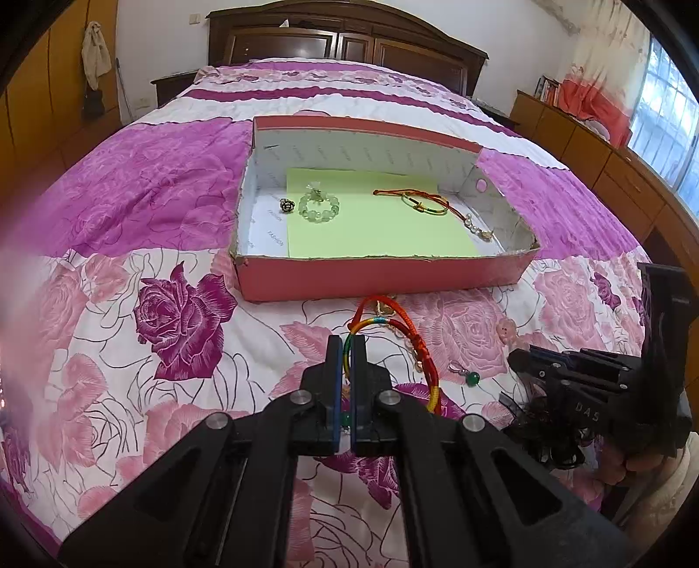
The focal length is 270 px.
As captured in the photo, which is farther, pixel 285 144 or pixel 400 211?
pixel 400 211

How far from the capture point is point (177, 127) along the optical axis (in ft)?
1.322

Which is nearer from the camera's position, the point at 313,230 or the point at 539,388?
the point at 539,388

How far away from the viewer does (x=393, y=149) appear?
276mm

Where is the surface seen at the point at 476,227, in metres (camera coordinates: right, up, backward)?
(0.153, 0.060, -0.284)

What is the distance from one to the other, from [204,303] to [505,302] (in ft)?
0.853

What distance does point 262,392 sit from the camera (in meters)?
0.143

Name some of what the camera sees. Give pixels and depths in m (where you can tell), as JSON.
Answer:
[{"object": "red box", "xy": [385, 272], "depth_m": 0.181}, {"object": "green paper", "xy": [375, 227], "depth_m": 0.262}, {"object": "small dark flower ring", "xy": [286, 205]}, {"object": "rainbow cord bracelet", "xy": [395, 322]}, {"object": "bedspread", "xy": [183, 315], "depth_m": 0.162}, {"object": "pale bead bracelet", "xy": [318, 205]}]

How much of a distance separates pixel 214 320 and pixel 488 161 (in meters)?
0.567

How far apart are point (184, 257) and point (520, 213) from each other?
0.428 metres

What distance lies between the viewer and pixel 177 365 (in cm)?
14.1

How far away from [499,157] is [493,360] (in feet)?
1.928

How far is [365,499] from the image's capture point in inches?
4.26

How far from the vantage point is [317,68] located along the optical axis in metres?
1.095

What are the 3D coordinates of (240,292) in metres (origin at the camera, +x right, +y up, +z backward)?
(-0.077, -0.010, -0.186)

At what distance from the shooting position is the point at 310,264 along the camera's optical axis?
0.164m

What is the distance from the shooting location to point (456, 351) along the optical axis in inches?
7.23

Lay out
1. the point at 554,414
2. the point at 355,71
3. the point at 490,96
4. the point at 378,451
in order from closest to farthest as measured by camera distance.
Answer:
the point at 378,451 → the point at 554,414 → the point at 355,71 → the point at 490,96
